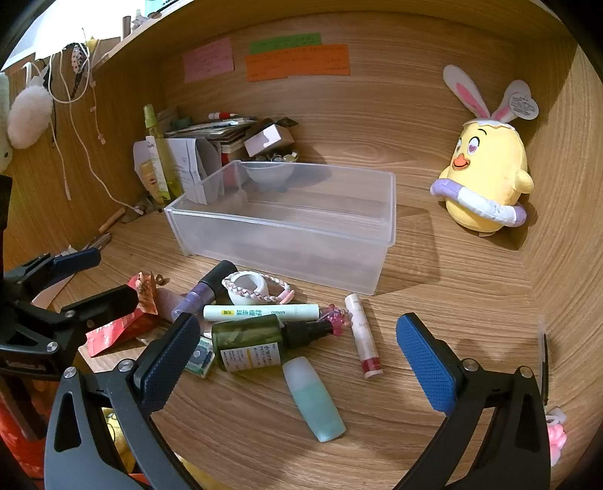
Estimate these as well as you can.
**Question:** Work out how far the spot at (176, 194) is from the camera's viewpoint. (in cm) Round it.
**Answer:** 42 centimetres

**Question:** I need to know which is nearer the camera, the spot at (236, 298) or the spot at (193, 272).
**Answer:** the spot at (236, 298)

**Question:** By what amount is the spot at (435, 241) deeper than the spot at (363, 284)? (in cm) Round it.
**Answer:** 6 centimetres

**Question:** Tell me which of the spot at (101, 287) and the spot at (280, 447) is more distant from the lens.
**Answer:** the spot at (101, 287)

**Question:** How much is the distance from the spot at (236, 298) to the spot at (193, 272)? (in cm) Round it.
**Answer:** 10 centimetres

